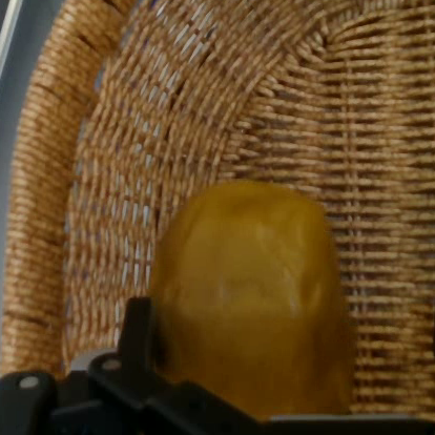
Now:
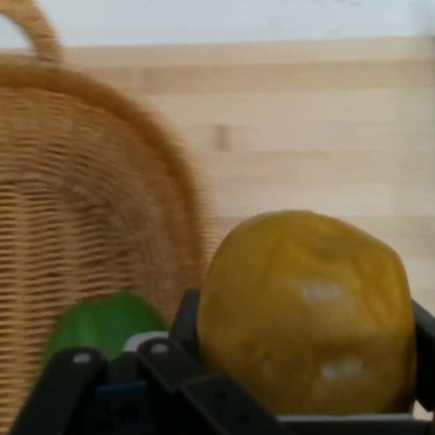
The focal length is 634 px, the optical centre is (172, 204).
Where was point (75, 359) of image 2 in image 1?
on the gripper
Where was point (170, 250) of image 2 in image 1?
out of view
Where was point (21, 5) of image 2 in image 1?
out of view
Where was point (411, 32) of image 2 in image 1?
out of view
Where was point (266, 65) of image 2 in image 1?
out of view
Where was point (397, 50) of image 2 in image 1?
out of view
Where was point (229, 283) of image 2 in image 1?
moved
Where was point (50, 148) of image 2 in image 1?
out of view
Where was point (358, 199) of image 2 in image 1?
out of view
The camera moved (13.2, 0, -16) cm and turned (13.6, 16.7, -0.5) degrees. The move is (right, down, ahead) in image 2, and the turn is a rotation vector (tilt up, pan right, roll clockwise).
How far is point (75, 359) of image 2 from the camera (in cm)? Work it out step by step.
In image 1: it moves with the camera, so can't triangulate
Estimated depth: about 13.1 cm
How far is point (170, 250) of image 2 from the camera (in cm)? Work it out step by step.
In image 1: out of view, so can't triangulate
Estimated depth: about 38.1 cm
